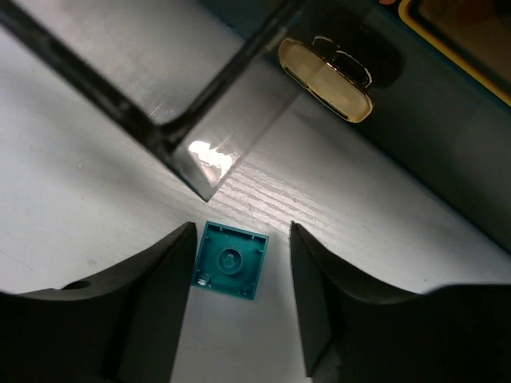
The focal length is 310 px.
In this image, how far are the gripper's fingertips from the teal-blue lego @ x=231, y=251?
1.3 cm.

